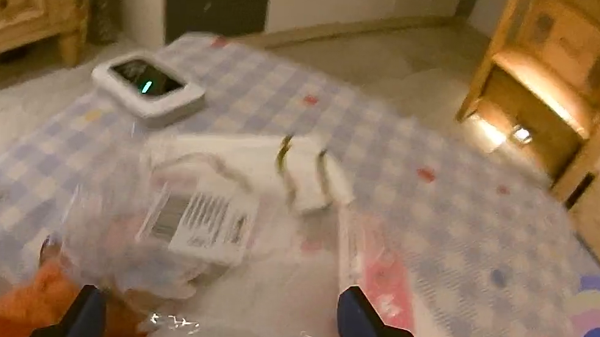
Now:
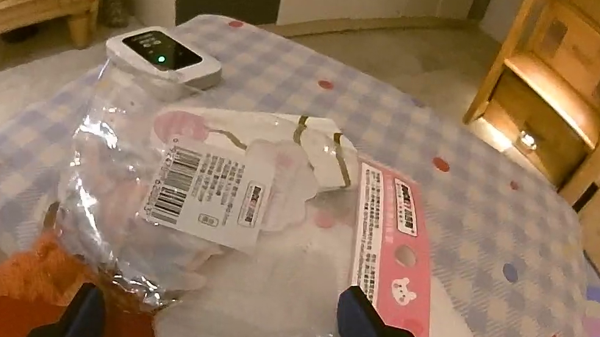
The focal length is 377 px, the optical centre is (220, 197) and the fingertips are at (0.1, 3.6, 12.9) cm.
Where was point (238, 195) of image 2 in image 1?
[225, 223]
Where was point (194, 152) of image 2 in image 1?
[183, 191]
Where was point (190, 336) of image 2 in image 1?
out of view
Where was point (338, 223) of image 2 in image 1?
[322, 242]
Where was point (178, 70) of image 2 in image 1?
[165, 96]
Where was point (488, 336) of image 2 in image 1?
out of view
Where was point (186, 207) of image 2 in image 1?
[177, 234]
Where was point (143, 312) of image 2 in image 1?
[137, 333]
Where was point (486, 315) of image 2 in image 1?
[472, 324]
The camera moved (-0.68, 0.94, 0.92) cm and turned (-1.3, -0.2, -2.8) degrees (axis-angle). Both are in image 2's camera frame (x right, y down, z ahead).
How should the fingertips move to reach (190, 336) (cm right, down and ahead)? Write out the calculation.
In image 1: out of view, so can't triangulate
Depth ≈ 11.0 cm
Right of the camera ≈ -0.9 cm
Down from the camera ≈ 4.3 cm
Offset = (right, down, depth) − fingertips = (-0.9, 4.3, 11.0) − (0.1, 3.6, 12.9) = (-1.0, 0.7, -1.9) cm
If I closed now, would that point be between the fingertips? yes
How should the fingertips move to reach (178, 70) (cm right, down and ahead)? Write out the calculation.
In image 1: (165, 96)
Lens distortion: too large to triangulate
Depth ≈ 25.4 cm
Right of the camera ≈ -2.9 cm
Down from the camera ≈ -8.9 cm
Offset = (right, down, depth) − fingertips = (-2.9, -8.9, 25.4) − (0.1, 3.6, 12.9) = (-3.0, -12.5, 12.5) cm
If I closed now, would that point be between the fingertips? no
